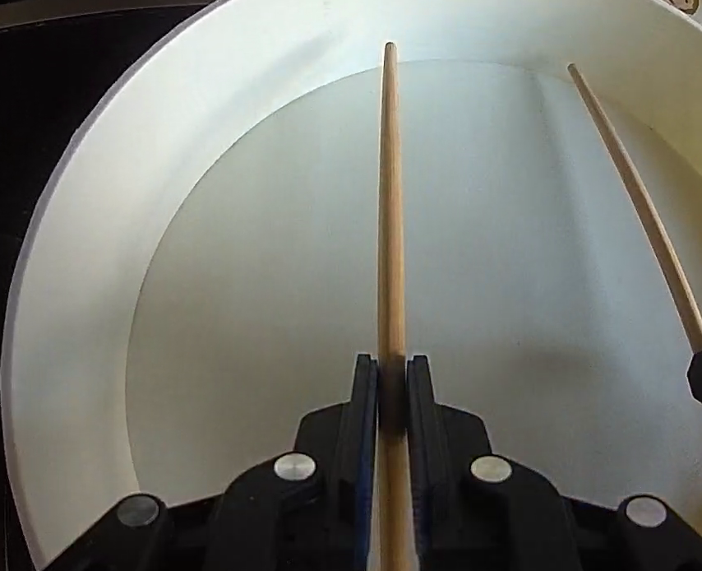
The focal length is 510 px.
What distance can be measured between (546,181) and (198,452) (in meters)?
0.159

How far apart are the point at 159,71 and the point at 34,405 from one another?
0.099 meters

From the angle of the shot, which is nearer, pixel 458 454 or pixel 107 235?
pixel 458 454

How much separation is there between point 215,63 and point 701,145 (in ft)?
0.668

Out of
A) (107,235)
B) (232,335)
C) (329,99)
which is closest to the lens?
(107,235)

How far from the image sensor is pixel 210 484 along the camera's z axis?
5.80 inches

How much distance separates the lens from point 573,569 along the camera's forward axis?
0.057 metres

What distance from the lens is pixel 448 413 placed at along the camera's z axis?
99 mm

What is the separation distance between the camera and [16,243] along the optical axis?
19.1cm

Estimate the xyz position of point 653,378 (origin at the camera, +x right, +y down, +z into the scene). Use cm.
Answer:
(11.1, 3.7, 16.1)

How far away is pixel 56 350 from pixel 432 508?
0.335ft

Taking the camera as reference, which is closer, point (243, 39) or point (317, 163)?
point (243, 39)

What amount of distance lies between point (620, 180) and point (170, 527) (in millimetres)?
198

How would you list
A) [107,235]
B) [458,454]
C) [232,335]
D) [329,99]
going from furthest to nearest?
[329,99], [232,335], [107,235], [458,454]

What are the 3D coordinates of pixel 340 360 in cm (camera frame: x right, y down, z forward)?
(-0.3, 2.4, 16.0)

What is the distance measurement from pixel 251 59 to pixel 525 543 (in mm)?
161

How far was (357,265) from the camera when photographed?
16.9 cm

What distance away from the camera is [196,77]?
0.146 m

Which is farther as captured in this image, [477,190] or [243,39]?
[477,190]

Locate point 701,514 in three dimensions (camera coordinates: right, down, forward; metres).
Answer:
(0.130, 0.092, 0.144)

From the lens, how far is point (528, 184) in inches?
7.14

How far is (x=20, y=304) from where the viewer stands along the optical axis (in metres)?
0.105

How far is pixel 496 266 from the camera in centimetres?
17.1
